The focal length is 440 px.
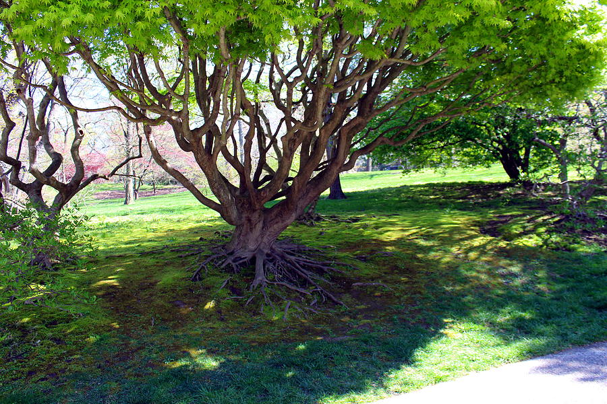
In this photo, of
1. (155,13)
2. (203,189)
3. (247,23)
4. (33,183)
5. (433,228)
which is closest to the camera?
(155,13)

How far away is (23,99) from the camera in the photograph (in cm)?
770

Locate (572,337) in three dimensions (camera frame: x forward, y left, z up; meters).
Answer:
(6.28, -3.85, -1.95)

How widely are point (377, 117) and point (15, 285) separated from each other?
51.0 feet

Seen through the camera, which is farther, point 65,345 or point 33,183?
point 33,183

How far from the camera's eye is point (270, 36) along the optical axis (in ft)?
18.0

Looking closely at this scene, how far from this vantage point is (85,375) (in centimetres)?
506

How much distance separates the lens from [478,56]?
26.3 ft

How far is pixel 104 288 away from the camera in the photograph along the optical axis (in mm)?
7754

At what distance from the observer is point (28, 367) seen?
5227mm

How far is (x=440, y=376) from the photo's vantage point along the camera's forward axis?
517 centimetres

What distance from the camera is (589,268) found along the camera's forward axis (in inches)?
356

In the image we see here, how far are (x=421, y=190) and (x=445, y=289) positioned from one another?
43.9ft

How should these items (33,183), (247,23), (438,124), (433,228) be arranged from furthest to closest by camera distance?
(438,124), (433,228), (33,183), (247,23)

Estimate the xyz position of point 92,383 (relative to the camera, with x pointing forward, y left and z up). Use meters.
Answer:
(4.88, 2.35, -2.02)

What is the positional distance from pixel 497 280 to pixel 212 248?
5892 mm

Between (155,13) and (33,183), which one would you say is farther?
(33,183)

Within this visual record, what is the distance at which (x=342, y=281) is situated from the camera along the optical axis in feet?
27.6

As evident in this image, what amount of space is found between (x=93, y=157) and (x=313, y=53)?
28374mm

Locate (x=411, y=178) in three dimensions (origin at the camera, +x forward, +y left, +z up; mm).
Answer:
(36781, -9027, 2009)

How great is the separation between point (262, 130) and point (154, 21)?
463 cm

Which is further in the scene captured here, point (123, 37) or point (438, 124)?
point (438, 124)

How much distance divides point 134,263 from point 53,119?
6.99 meters
